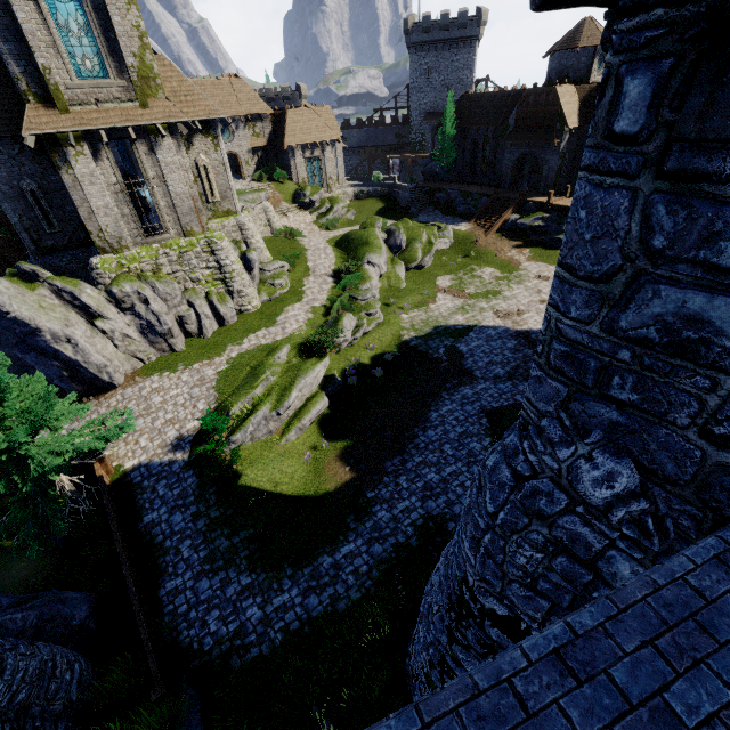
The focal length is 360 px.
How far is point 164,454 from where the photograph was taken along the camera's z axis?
15992mm

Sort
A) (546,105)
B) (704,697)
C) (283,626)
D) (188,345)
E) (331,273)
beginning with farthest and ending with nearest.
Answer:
(546,105) > (331,273) > (188,345) > (283,626) > (704,697)

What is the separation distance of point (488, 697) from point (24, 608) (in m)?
14.8

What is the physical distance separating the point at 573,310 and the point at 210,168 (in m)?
26.4

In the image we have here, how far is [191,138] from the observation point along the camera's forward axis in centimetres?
2233

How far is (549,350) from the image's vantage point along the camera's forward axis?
385 cm

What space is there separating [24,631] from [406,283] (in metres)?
28.7

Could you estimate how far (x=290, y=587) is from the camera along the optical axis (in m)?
12.6

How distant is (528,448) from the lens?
434cm

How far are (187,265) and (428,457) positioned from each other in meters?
17.8

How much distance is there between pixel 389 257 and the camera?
108 ft

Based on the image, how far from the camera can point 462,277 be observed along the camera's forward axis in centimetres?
3212

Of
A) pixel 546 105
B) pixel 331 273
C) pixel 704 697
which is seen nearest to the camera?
pixel 704 697

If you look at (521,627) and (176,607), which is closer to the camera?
(521,627)

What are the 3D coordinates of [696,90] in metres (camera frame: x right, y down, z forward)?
(1.96, -1.62, 2.16)

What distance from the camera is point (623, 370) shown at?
327cm

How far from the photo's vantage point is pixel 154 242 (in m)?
20.8

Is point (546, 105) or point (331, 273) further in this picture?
point (546, 105)

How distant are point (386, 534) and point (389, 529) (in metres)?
0.22

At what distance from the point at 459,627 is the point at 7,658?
11014mm

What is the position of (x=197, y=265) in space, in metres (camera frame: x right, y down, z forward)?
(-10.18, -6.08, 22.23)

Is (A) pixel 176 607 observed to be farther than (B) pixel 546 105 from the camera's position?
No

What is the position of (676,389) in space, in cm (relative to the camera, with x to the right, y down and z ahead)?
(255, 20, 299)
